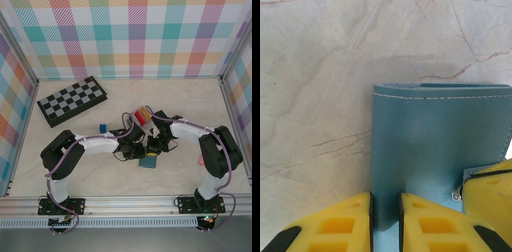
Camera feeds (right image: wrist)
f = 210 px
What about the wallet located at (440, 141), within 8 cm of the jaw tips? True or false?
true
